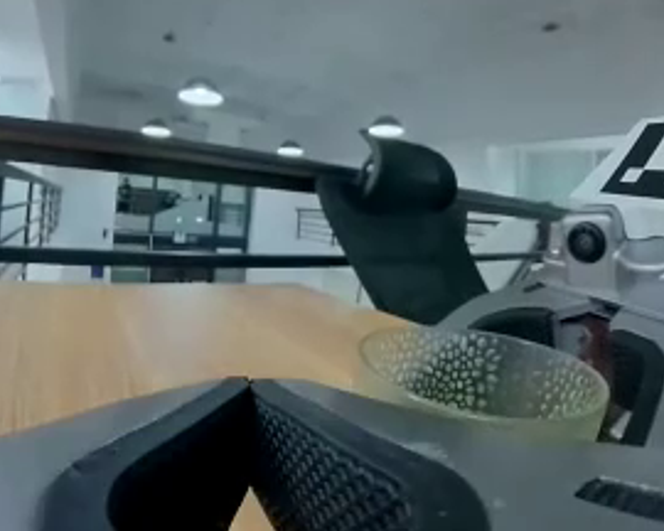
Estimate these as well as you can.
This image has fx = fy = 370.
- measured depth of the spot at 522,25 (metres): 3.66
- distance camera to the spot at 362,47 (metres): 4.28
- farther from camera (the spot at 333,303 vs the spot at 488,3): spot at 488,3
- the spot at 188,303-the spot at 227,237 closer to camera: spot at 188,303
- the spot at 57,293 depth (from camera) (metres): 0.42
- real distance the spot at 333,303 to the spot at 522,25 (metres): 4.67
